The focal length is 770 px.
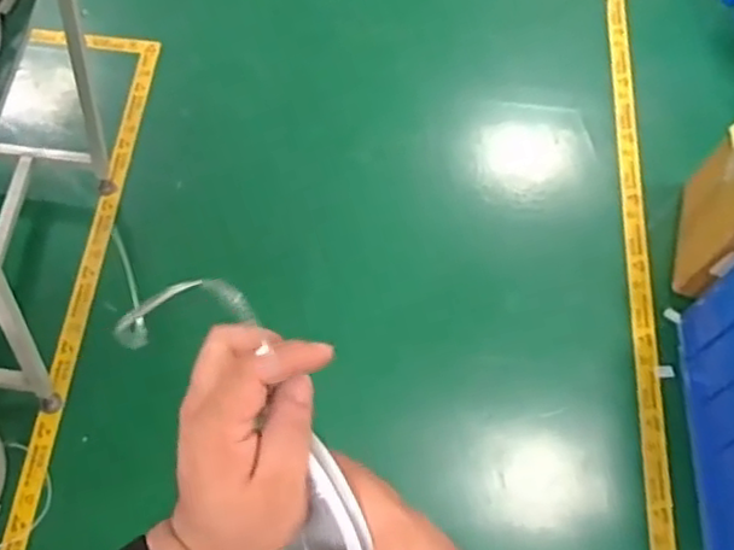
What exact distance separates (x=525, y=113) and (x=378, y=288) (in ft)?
2.349

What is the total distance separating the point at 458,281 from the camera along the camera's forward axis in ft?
6.544

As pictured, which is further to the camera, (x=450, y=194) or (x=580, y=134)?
(x=580, y=134)

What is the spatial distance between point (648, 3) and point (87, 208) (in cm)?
183.1

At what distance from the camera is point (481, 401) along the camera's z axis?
6.024 ft

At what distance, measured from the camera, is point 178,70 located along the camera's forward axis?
201.9cm

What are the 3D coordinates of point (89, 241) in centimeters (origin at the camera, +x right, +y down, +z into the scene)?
(-68.1, -8.5, 182.1)

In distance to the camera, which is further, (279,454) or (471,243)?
(471,243)

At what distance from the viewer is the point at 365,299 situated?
196.3 centimetres

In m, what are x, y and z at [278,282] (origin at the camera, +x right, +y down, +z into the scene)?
(-0.229, 0.020, 1.965)

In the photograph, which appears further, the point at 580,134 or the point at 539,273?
the point at 580,134

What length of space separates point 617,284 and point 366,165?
67.2 cm

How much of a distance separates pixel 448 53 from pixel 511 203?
18.40 inches

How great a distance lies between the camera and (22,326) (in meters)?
1.308

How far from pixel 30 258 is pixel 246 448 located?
1592mm

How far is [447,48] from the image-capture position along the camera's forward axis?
7.472ft

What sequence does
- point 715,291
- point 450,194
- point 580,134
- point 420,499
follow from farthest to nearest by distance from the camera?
point 580,134 > point 450,194 > point 715,291 > point 420,499

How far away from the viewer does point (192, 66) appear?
6.576 feet

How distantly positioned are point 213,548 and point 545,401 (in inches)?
59.80

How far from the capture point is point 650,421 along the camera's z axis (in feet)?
6.069

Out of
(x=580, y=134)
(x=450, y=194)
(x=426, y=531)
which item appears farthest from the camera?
(x=580, y=134)

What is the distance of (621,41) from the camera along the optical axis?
8.133ft

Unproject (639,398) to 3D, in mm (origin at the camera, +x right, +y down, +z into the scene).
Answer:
(593, 281, 1874)
